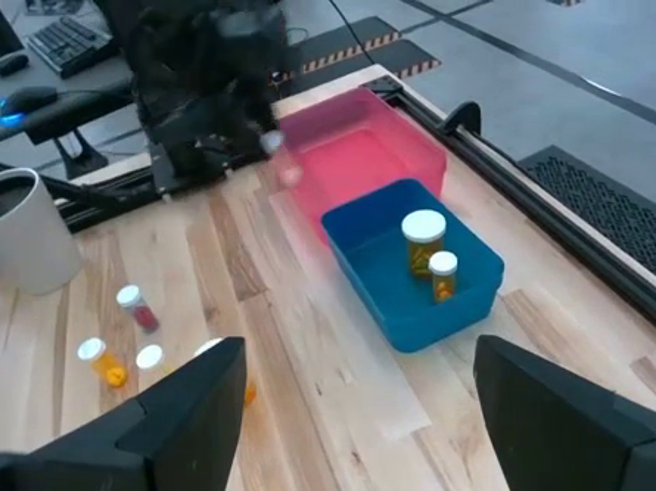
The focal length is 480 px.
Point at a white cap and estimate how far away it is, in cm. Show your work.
Location: (423, 223)
Opposite edges: (401, 226), (445, 226)
Size in the image = 445 - 401 = 44 px
Actual size: about 4.6 cm
Distance from the camera = focal length * actual size / size in the image = 480 * 4.6 / 44 = 50.2 cm
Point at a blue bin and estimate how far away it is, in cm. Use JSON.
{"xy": [416, 322], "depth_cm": 44.3}
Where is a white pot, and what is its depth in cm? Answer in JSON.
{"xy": [24, 244], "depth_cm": 63.9}
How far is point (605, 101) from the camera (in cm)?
214.2
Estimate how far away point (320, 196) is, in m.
0.700
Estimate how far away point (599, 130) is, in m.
2.001
